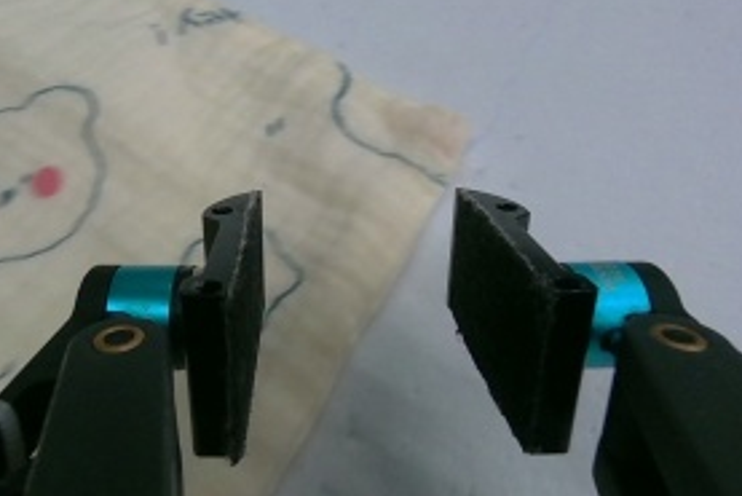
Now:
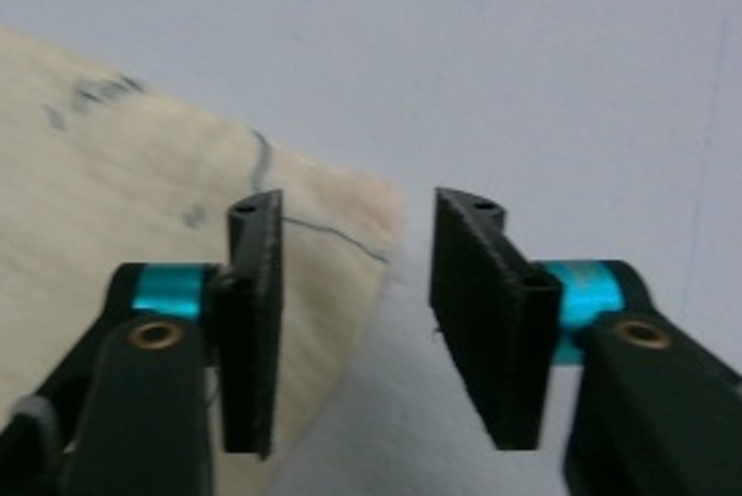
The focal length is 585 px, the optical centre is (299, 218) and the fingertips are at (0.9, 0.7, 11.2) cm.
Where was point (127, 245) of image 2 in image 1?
[216, 145]
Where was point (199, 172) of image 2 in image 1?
[285, 92]
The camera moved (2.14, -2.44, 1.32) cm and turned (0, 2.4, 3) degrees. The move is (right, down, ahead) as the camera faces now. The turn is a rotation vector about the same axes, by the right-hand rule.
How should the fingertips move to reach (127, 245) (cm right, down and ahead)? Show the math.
In image 1: (216, 145)
Lens distortion: small
With the camera's turn undone = (216, 145) rotated by (0, -2.4, -3) degrees = (187, 150)
Parallax in y = 150 - 245 = -95 px
Pixels from centre = 150 - 218 = -68 px
Depth = (focal length * move down - pixels from centre * move ahead) / parallax = (585 * (-2.44) - (-68) * 1.32) / (-95) = (-1427.4 - (-89.76)) / (-95) = -1337.64 / (-95) = 14.1 cm
Right of the camera = (x - centre x) * depth / focal length = (127 - 299) * 14.1 / 585 = -4.1 cm
Down from the camera = (y - centre y) * depth / focal length = (245 - 218) * 14.1 / 585 = 0.7 cm
From the fingertips = (right, down, depth) - fingertips = (-4.1, 0.7, 14.1) - (0.9, 0.7, 11.2) = (-5.0, 0.0, 2.9) cm
Would closing now pinch that exact spot? no
